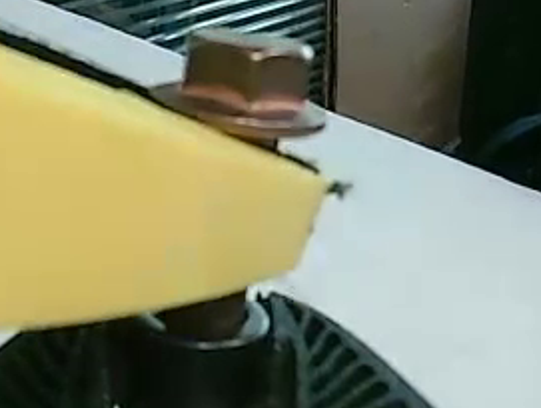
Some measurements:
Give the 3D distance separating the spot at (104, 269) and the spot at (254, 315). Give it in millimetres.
46 mm
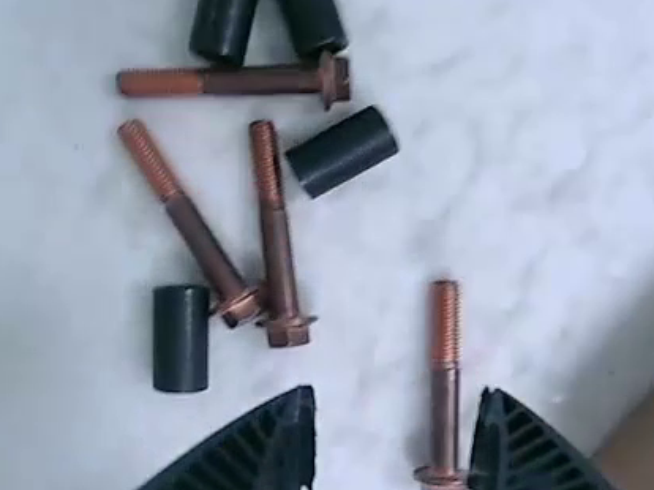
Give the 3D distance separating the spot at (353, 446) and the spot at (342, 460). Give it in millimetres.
6 mm
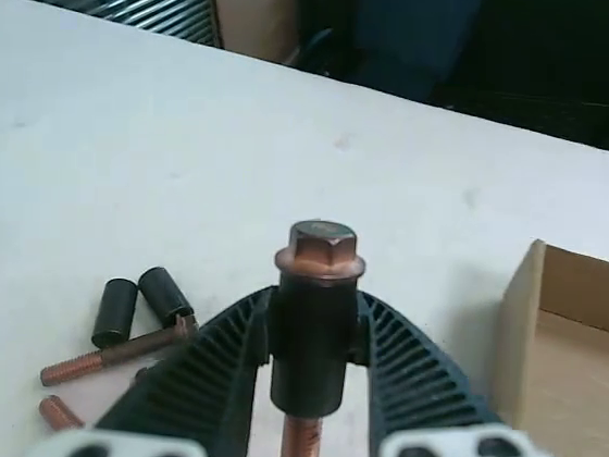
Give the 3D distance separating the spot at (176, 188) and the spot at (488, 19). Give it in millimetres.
508 mm
